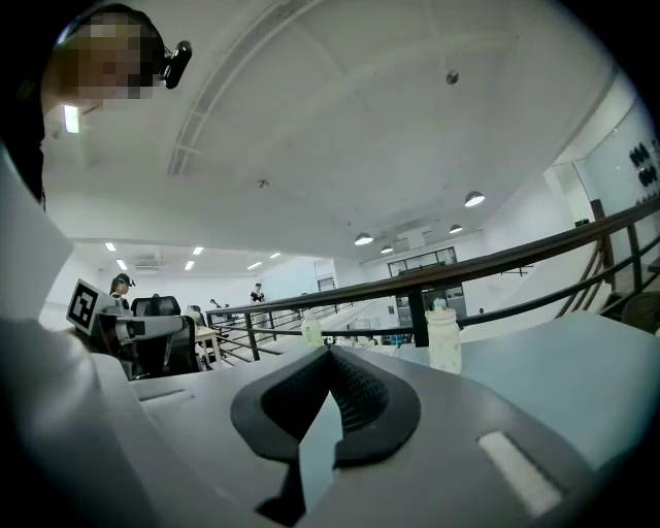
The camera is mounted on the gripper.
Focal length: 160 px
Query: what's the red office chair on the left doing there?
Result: the office chair on the left is black, not red, and it's just standing near the desks.
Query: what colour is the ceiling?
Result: white or pale grey
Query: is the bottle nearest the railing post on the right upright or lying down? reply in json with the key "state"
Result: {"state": "upright"}
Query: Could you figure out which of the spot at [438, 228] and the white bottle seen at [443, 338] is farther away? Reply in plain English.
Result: Of the spot at [438, 228] and the white bottle seen at [443, 338], the one sitting further away is the spot at [438, 228].
